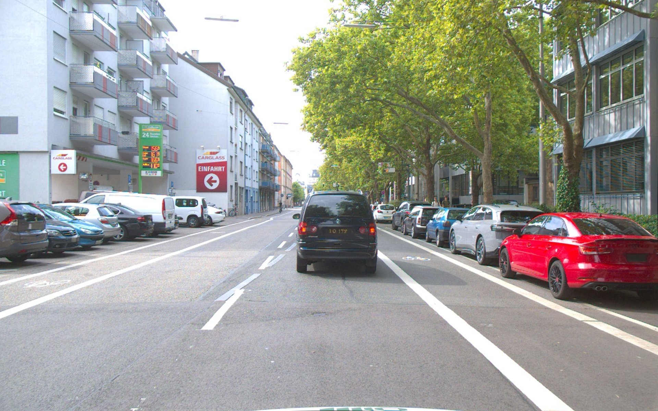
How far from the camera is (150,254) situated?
1670 cm

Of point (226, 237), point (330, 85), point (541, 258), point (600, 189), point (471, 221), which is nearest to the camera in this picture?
point (541, 258)

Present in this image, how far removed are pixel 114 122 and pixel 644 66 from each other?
32.1 m

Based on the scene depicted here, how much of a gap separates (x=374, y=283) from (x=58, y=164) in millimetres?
24258

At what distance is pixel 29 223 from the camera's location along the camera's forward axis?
13.8m

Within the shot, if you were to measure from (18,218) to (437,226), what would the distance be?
44.6ft

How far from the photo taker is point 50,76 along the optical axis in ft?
95.4

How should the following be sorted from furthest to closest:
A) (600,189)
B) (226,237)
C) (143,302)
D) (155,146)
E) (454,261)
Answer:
(155,146) → (600,189) → (226,237) → (454,261) → (143,302)

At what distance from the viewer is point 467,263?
561 inches

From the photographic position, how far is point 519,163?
5457 centimetres

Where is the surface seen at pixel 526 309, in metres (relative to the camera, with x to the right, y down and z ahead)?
(2.82, 1.51, 8.13)

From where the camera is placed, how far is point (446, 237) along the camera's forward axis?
19636 millimetres

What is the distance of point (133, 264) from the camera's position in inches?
538

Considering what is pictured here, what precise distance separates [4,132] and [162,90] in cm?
1906

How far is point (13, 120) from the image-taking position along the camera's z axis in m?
28.8

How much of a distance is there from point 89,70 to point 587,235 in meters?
29.8

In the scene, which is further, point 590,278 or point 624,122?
point 624,122

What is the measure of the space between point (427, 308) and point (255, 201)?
234 ft

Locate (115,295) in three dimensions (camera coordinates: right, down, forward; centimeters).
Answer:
(-357, 146, 903)

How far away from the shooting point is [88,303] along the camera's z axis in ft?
27.4

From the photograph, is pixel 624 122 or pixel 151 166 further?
pixel 151 166

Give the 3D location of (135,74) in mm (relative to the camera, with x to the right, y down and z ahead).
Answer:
(-14705, -8970, 40886)

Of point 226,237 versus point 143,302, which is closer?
point 143,302
